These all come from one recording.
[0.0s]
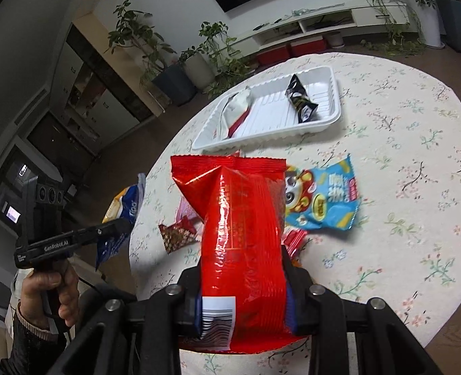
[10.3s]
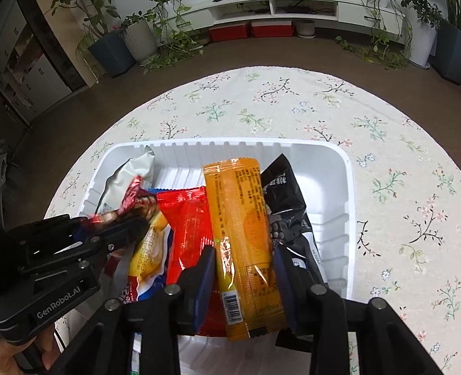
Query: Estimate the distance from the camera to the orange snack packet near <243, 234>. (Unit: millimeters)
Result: approx. 117 mm
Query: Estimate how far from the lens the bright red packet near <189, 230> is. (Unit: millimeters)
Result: approx. 133 mm
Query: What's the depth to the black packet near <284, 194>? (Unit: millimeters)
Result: approx. 139 mm
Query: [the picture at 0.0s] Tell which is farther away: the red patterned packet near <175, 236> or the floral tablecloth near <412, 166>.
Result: the red patterned packet
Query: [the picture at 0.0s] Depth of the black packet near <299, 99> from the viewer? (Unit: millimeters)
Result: approx. 281 mm
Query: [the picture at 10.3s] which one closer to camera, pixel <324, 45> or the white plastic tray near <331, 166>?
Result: the white plastic tray near <331, 166>
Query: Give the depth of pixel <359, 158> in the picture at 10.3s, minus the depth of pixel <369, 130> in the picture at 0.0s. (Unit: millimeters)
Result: -53 mm
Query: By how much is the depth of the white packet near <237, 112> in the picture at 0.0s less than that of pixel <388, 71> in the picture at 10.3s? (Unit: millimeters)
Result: 487 mm
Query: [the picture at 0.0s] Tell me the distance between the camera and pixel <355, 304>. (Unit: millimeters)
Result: approx. 64 mm
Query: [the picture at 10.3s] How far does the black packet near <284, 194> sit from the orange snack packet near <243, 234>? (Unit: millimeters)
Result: approx. 43 mm
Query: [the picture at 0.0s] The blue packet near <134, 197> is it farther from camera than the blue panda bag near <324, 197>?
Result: yes
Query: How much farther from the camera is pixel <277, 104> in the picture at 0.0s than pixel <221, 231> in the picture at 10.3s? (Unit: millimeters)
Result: 256 mm
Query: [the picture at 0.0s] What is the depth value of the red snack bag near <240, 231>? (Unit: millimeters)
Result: approx. 86 mm
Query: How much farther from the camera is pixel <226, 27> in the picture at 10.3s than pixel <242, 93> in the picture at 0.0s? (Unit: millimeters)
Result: 953 mm
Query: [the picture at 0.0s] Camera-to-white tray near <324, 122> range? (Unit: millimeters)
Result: approx. 237 mm
